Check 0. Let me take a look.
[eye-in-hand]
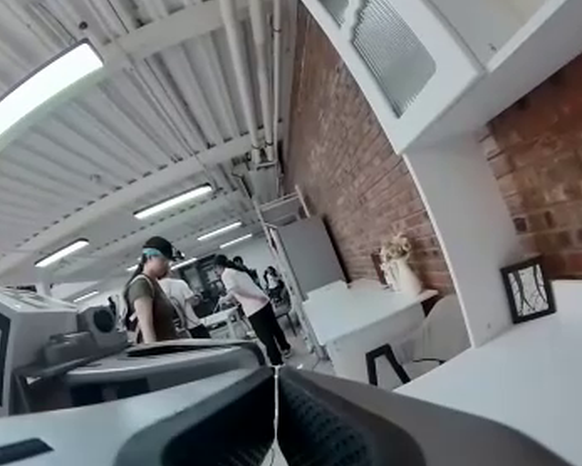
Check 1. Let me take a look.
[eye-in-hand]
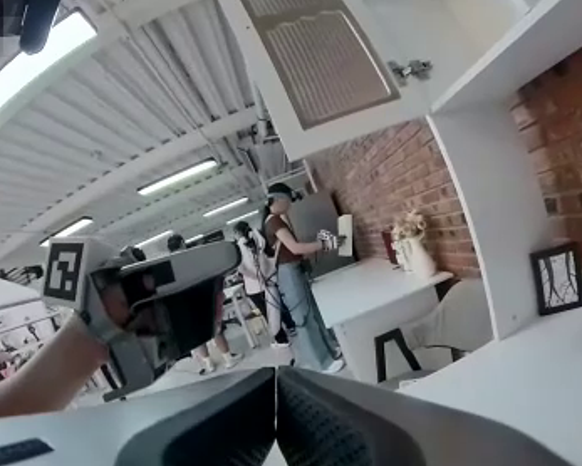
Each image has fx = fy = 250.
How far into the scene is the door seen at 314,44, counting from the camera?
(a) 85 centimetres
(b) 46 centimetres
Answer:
b
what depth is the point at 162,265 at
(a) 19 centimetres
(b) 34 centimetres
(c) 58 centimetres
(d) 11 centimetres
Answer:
a
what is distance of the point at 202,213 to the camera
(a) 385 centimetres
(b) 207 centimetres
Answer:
a
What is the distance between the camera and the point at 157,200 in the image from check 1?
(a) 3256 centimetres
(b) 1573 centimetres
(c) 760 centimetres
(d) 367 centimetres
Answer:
d
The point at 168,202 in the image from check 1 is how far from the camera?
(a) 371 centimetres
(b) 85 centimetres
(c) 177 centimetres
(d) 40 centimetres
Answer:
a
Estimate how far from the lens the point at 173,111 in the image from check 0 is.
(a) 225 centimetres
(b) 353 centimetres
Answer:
a
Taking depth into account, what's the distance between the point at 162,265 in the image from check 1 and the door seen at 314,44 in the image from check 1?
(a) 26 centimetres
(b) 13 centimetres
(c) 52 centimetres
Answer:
c
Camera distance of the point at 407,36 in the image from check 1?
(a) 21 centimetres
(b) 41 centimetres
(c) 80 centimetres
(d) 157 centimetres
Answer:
b
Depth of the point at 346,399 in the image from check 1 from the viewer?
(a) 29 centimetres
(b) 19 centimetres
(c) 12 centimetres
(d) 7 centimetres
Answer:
d
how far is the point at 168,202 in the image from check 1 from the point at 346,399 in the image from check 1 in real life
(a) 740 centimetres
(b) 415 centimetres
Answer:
b
